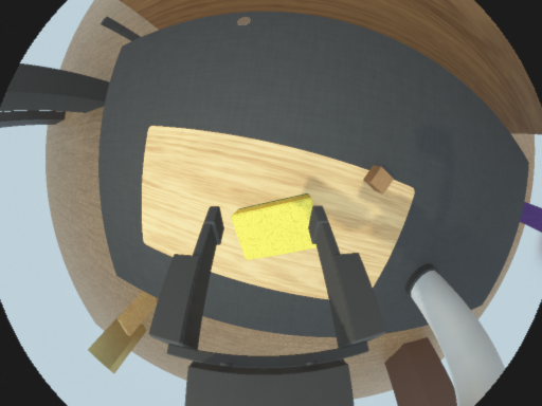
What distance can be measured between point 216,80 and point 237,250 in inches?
11.20

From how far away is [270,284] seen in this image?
306 mm

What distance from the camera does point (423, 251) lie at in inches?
10.24

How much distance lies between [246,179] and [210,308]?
0.30 m

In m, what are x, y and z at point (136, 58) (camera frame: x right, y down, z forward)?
(-0.301, -0.322, 0.221)

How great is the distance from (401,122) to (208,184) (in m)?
0.33

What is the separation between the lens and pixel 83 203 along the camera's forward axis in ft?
4.23

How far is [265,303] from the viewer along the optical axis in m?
0.32

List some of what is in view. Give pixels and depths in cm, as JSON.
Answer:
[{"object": "block", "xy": [378, 179], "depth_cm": 21.6}, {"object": "coin", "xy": [244, 21], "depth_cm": 19.4}, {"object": "sponge", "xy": [274, 226], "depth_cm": 23.9}]

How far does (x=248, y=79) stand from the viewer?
226mm

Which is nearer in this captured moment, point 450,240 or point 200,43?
point 200,43

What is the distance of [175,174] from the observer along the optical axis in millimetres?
274

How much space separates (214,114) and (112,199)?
0.32m

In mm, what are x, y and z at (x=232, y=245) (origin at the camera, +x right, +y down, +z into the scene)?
(-66, 73, 293)

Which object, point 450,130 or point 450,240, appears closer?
point 450,130

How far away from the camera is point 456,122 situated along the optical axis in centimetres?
19.0

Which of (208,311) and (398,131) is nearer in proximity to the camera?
(398,131)

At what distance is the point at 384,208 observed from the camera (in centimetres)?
25.1
